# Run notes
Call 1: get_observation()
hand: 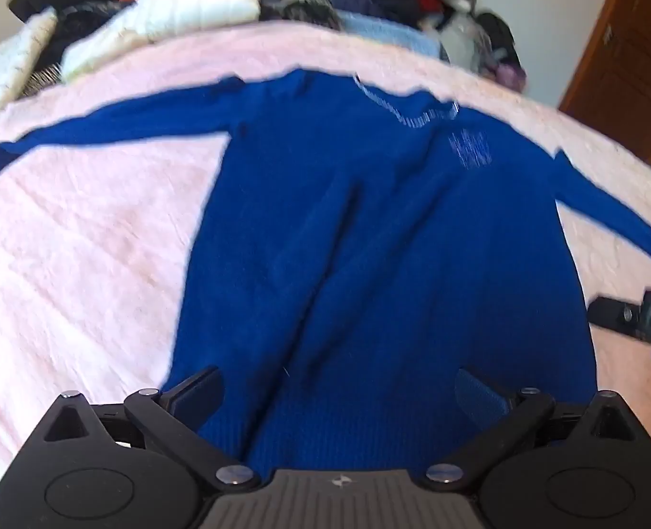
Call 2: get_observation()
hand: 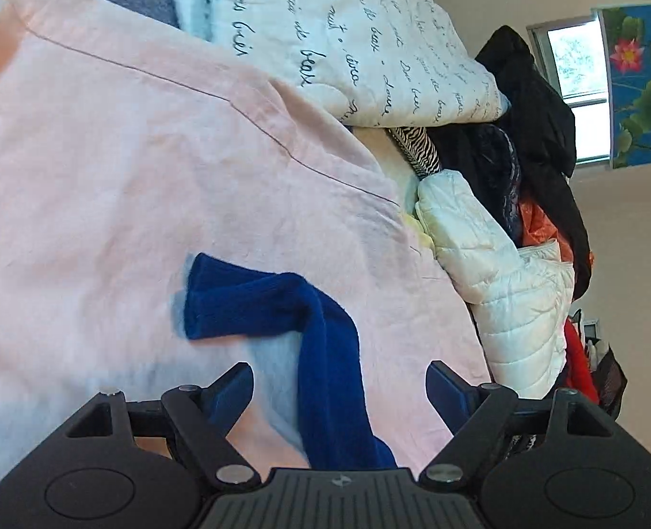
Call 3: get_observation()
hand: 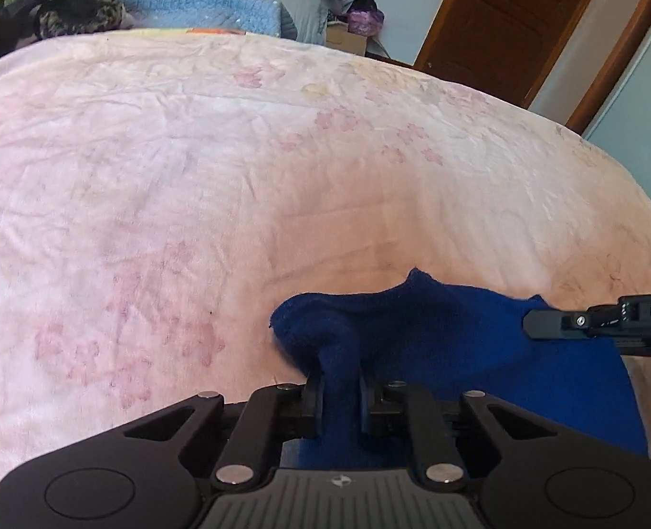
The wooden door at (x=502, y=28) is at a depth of 159 cm.
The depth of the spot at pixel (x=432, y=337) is 17 cm.
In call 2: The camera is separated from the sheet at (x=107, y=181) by 14 cm.
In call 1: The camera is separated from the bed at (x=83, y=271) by 25 cm.
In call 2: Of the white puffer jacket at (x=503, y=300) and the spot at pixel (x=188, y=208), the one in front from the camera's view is the spot at pixel (x=188, y=208).
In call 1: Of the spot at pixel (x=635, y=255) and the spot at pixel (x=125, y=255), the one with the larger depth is the spot at pixel (x=635, y=255).
